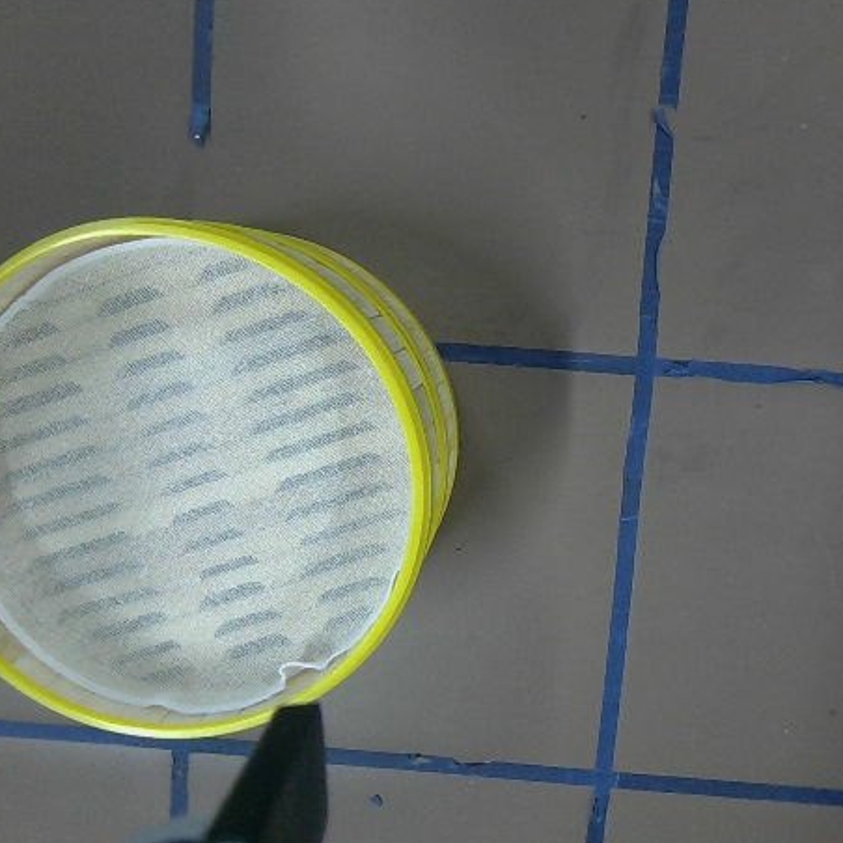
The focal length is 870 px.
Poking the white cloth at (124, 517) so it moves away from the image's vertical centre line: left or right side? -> right
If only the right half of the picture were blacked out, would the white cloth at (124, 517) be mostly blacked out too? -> no
